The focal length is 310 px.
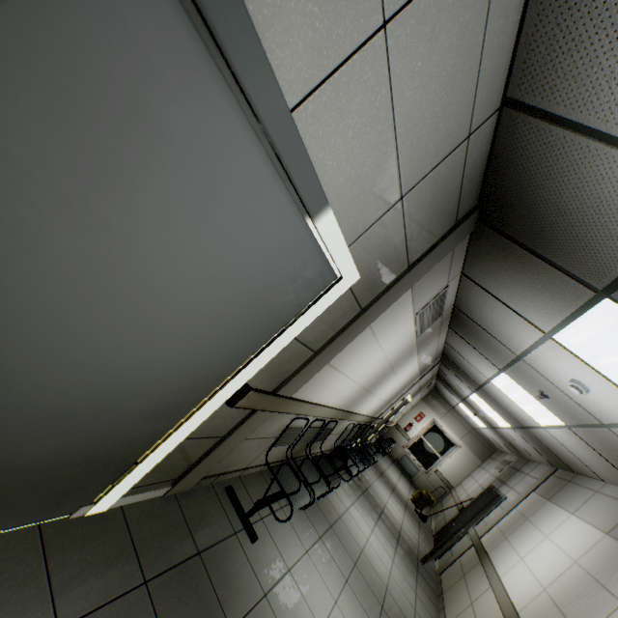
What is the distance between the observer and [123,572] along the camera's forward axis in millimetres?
1790

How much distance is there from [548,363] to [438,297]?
1308 millimetres

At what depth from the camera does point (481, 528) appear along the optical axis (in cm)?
661

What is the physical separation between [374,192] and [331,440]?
5.31 metres

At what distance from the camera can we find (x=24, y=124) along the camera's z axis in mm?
618

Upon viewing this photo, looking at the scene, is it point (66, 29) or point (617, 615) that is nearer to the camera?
point (66, 29)

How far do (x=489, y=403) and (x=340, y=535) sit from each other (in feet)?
14.8

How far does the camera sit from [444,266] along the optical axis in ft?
9.59

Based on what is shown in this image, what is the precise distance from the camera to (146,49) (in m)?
0.65

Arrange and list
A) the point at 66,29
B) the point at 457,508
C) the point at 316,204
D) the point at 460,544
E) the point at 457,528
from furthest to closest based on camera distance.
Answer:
the point at 457,508 → the point at 460,544 → the point at 457,528 → the point at 316,204 → the point at 66,29

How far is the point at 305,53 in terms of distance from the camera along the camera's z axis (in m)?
0.87

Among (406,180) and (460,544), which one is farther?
(460,544)

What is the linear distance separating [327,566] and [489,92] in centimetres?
447

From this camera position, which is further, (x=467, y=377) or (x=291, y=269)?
(x=467, y=377)

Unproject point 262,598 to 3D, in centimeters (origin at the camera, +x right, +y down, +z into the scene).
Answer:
(-37, 228, 244)

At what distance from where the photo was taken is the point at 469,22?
1.15m

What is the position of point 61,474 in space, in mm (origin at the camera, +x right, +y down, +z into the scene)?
(-1168, 781, 1457)

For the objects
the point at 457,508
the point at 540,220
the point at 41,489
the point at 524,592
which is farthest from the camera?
the point at 457,508

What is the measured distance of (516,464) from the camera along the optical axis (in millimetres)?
8406

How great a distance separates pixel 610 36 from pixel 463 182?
0.91m

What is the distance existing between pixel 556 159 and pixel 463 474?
13.1 metres

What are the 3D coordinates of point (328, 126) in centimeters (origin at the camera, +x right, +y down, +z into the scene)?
(7, -64, 108)

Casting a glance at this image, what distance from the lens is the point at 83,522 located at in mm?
1813
